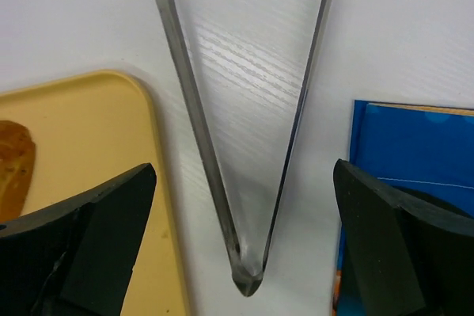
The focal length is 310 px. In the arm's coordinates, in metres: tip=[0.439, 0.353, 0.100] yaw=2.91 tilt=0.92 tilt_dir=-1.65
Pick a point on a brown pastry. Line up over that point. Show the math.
Brown pastry: pixel (17, 143)
Going straight down, the gripper lands at: (265, 159)
Gap right in the picture ≈ -0.184 m
Gap up in the picture ≈ 0.012 m
Picture right, in the arm's axes = (cos(yaw), sin(yaw)) = (cos(2.91), sin(2.91)) = (-0.973, 0.230)
Picture up, in the arm's axes = (-sin(yaw), cos(yaw)) = (-0.230, -0.973)
Move = gap right * picture right + gap up * picture up = -0.184 * (-0.973, 0.230) + 0.012 * (-0.230, -0.973) = (0.176, -0.054) m
New position = tip + move = (0.439, 0.353) + (0.176, -0.054) = (0.615, 0.299) m
Distance to move = sqrt(0.176^2 + (-0.054)^2) = 0.184 m
Lined up before moving (within 0.02 m)? 0.184 >= 0.02, so no
